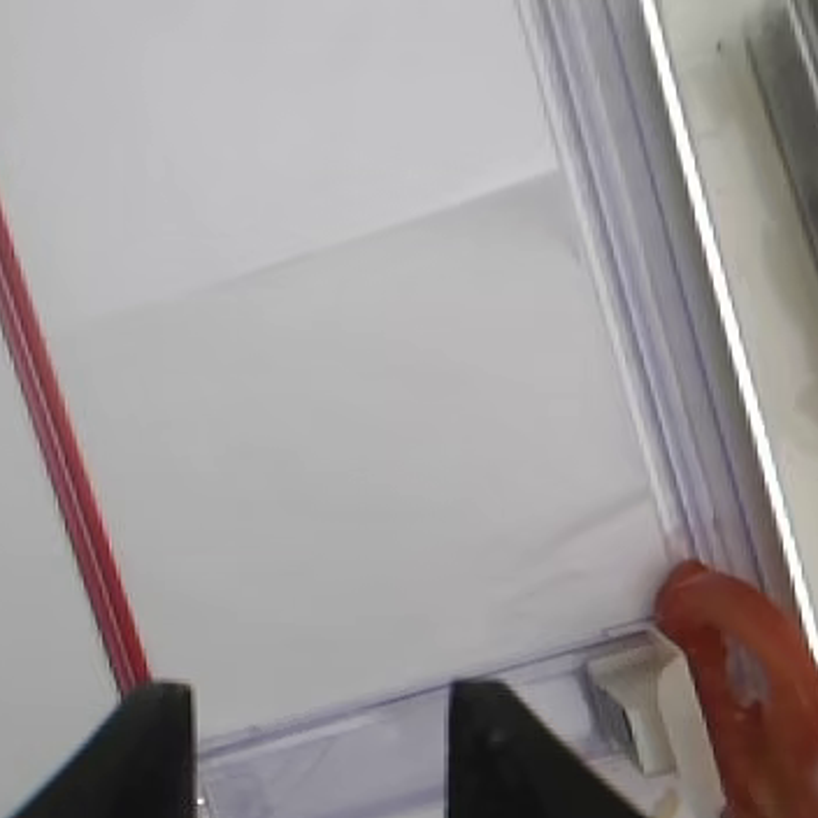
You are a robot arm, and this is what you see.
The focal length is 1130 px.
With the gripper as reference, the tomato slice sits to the right.
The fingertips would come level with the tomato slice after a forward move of 146 millimeters.
